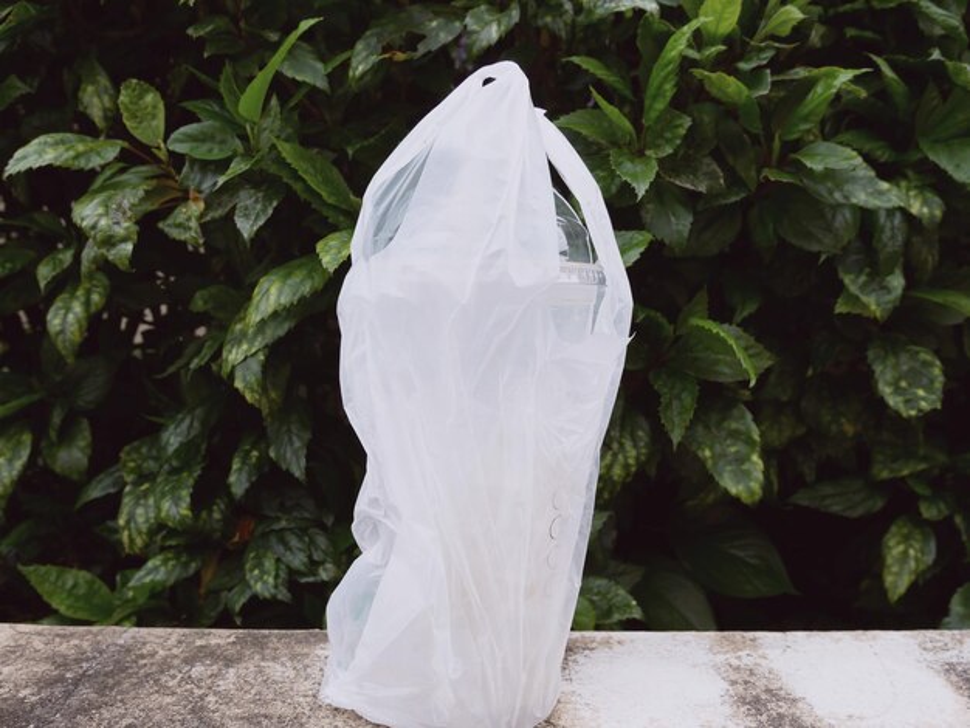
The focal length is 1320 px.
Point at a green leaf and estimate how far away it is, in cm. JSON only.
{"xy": [733, 561], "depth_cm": 72.4}
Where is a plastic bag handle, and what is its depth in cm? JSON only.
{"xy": [586, 203], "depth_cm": 48.6}
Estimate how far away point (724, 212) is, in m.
0.66
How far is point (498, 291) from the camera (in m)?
0.46
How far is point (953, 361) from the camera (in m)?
0.71
